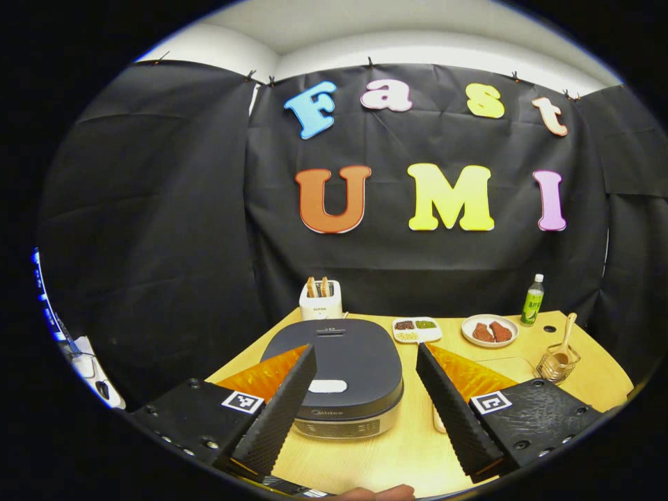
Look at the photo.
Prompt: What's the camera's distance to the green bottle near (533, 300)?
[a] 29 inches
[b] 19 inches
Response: [b] 19 inches

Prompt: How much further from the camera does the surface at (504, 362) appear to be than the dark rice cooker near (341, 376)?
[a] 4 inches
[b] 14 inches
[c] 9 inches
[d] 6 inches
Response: [d] 6 inches

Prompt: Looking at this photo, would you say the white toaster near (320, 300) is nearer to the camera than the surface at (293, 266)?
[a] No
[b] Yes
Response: [b] Yes

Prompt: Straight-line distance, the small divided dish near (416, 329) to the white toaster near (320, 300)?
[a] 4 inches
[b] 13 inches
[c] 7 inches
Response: [b] 13 inches

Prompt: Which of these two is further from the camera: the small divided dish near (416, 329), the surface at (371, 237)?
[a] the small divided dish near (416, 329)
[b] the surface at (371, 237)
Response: [b] the surface at (371, 237)

